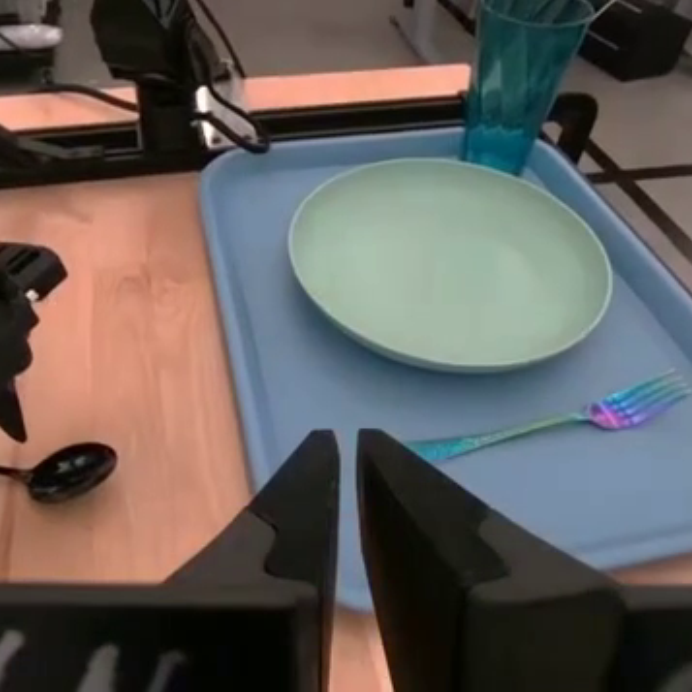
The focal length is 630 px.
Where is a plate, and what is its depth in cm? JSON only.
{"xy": [448, 264], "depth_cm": 51.4}
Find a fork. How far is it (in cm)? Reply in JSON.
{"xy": [625, 409], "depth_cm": 42.2}
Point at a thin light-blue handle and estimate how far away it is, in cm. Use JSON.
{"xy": [444, 446], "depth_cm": 40.1}
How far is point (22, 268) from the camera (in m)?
0.345
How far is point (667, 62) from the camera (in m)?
2.579
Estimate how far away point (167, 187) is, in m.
0.583
